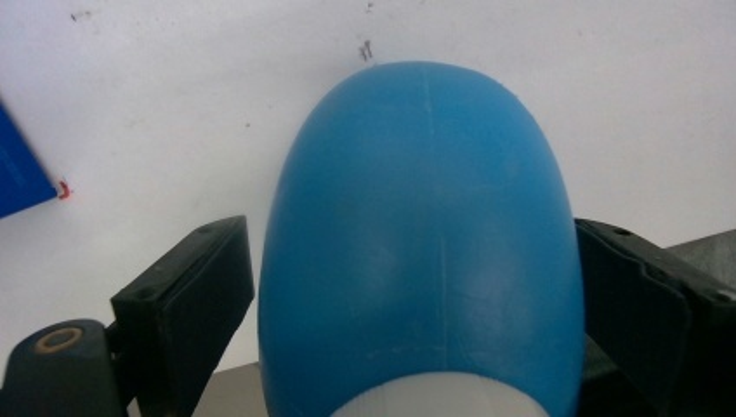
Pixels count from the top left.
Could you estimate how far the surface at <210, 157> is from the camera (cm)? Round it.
21
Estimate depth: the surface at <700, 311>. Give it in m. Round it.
0.06
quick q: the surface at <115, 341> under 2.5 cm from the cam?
no
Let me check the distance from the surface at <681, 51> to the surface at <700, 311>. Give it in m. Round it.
0.20
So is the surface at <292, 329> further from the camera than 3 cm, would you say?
yes
